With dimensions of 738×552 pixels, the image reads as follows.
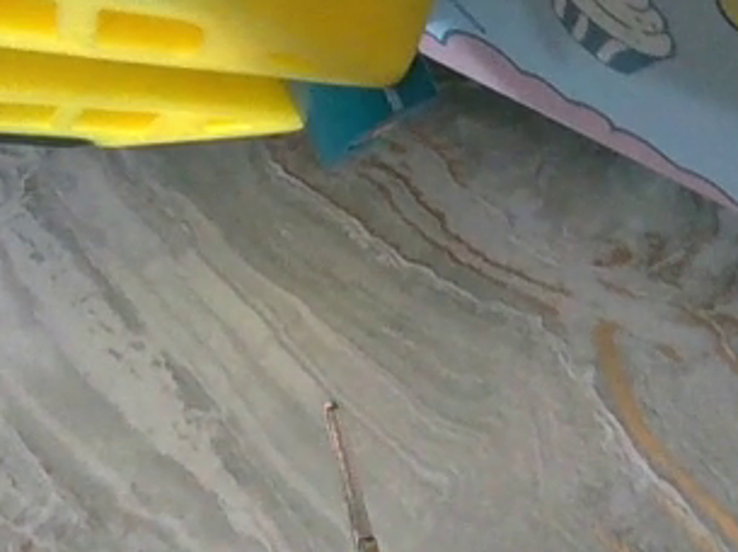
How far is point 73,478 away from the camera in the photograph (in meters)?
0.147

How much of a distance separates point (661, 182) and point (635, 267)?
15mm

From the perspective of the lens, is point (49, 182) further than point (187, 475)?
Yes

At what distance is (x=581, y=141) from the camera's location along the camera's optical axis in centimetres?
14.9

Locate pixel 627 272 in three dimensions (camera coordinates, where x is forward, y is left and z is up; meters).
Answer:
(0.137, -0.038, 0.000)

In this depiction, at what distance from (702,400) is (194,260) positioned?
0.084 metres

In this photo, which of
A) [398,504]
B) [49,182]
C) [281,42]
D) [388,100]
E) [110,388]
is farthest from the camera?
[49,182]

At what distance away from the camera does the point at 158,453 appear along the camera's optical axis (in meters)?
0.145

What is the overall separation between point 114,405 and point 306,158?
0.170 feet

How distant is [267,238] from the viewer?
158 mm

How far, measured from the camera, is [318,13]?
0.089 metres

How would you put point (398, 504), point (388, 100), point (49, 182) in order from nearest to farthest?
point (388, 100)
point (398, 504)
point (49, 182)

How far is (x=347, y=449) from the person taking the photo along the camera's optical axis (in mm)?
137

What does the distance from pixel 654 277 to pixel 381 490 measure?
0.050 m

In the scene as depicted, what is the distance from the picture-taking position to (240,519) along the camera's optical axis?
137 millimetres

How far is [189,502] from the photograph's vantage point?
14.0 cm

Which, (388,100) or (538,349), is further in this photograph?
(538,349)

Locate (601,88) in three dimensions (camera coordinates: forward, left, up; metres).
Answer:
(0.102, -0.025, 0.020)

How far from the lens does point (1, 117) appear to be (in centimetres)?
11.9

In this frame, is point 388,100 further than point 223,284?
No

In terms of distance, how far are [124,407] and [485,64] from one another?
0.079 metres

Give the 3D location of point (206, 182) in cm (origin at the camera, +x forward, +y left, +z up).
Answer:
(16.6, 2.8, 1.6)
